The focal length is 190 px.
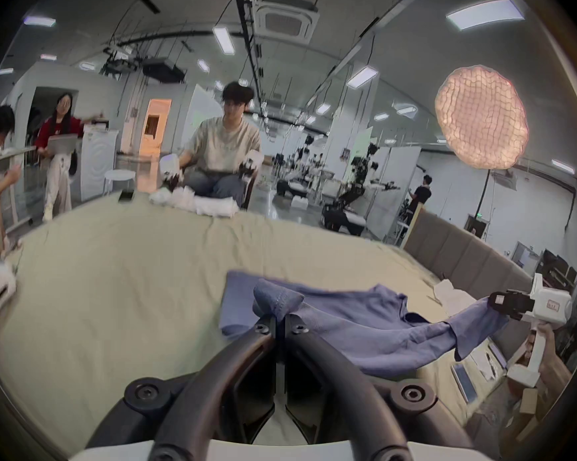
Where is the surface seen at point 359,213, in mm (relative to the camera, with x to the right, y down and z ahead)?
(1598, -398, 4072)

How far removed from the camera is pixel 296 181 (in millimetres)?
4390

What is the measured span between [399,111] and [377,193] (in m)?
5.45

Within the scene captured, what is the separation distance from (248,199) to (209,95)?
708.2cm

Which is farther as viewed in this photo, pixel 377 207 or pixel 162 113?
pixel 162 113

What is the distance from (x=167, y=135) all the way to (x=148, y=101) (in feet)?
5.64

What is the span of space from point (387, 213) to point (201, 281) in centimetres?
328.1

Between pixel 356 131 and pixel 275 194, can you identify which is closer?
pixel 275 194

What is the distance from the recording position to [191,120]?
17.221 ft

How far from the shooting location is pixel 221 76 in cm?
533.0

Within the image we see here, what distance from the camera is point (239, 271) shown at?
51.3cm

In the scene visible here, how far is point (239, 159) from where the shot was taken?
126.0 centimetres

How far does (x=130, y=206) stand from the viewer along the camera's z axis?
26.45 inches

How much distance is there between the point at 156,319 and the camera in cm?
27.8

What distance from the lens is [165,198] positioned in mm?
850

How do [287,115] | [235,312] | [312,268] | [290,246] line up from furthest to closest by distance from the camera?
[287,115] > [290,246] > [312,268] > [235,312]

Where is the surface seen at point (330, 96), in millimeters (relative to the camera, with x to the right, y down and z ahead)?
(1634, -5072, 5876)

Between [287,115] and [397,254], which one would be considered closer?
[397,254]

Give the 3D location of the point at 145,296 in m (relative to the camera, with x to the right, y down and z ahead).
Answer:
(-0.310, 0.142, 0.313)

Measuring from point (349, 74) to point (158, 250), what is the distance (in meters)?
7.27

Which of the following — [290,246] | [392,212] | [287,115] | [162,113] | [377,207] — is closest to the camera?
[290,246]

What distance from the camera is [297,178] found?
461.9cm

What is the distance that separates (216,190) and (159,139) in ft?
20.98
